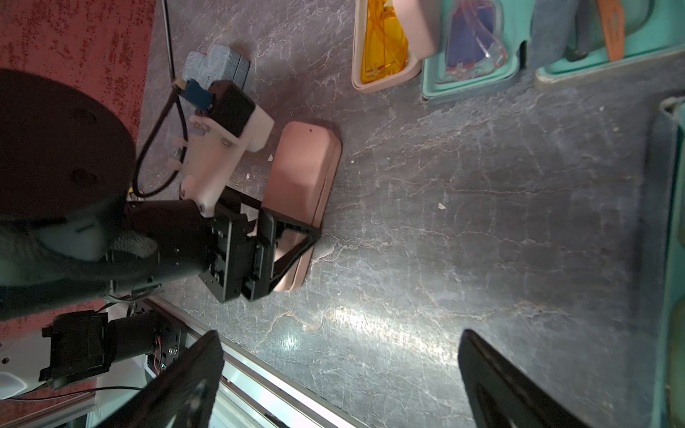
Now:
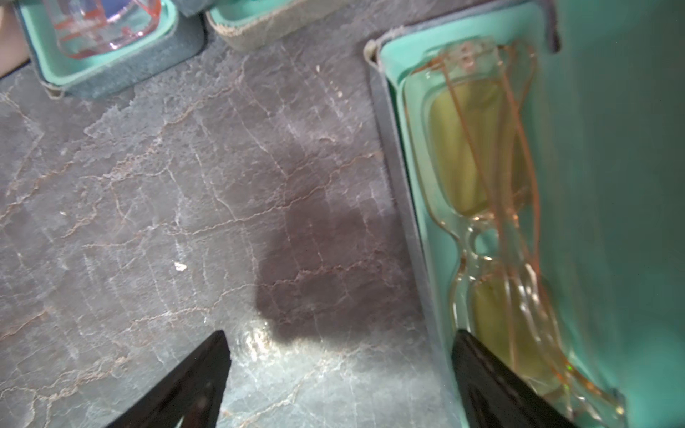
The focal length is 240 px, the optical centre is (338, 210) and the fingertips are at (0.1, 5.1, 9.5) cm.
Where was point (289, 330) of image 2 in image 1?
[502, 273]
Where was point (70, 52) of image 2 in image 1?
[441, 81]
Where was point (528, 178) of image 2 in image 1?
out of view
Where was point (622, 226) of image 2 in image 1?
out of view
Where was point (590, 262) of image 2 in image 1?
out of view
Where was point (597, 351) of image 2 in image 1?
out of view
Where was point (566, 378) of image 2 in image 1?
out of view
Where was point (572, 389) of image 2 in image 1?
out of view
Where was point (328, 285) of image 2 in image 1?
[547, 256]
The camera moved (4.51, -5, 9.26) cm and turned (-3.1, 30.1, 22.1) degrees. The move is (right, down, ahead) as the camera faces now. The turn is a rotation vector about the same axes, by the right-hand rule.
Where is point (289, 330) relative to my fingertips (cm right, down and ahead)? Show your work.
In image 1: (502, 273)
Lens distortion: small
With the camera's turn undone = (502, 273) rotated by (3.1, -30.1, -22.1) degrees = (364, 217)
Shift in y = 217 - 330 = -113 px
Pixels from centre = 217 - 210 = 7 px
Depth = (focal length * move down - pixels from centre * move ahead) / shift = (240 * (-5) - 7 * 9.26) / (-113) = (-1200 - 64.82) / (-113) = -1264.82 / (-113) = 11.2 cm
Right of the camera ≈ -2.3 cm
Down from the camera ≈ 5.2 cm
Offset = (right, down, depth) - fingertips = (-2.3, 5.2, 11.2) - (0.1, 5.1, 9.5) = (-2.4, 0.1, 1.7) cm
Between the fingers? maybe
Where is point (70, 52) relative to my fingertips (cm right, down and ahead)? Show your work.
In image 1: (441, 81)
Lens distortion: small
With the camera's turn undone = (441, 81) rotated by (3.1, -30.1, -22.1) degrees = (255, 62)
Shift in x = 255 - 70 = 185 px
Pixels from centre = 255 - 338 = -83 px
Depth = (focal length * move right - pixels from centre * move ahead) / shift = (240 * 4.51 - (-83) * 9.26) / 185 = (1082.4 - (-768.58)) / 185 = 1850.98 / 185 = 10.0 cm
Right of the camera ≈ -11.2 cm
Down from the camera ≈ -6.1 cm
Offset = (right, down, depth) - fingertips = (-11.2, -6.1, 10.0) - (0.1, 5.1, 9.5) = (-11.3, -11.2, 0.5) cm
Between the fingers? no
